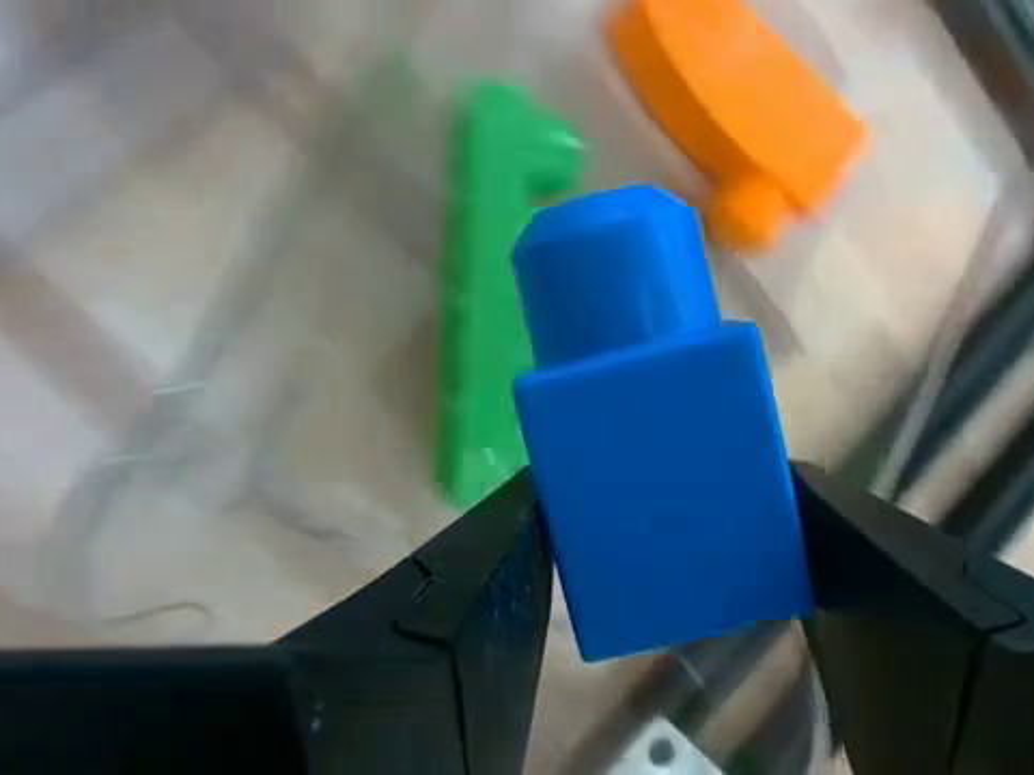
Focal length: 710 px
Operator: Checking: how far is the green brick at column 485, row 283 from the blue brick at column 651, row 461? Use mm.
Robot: 133 millimetres
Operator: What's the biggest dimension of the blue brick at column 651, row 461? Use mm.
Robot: 60 millimetres
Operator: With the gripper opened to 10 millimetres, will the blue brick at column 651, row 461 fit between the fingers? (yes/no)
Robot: no
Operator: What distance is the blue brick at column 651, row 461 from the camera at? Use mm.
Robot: 86 millimetres
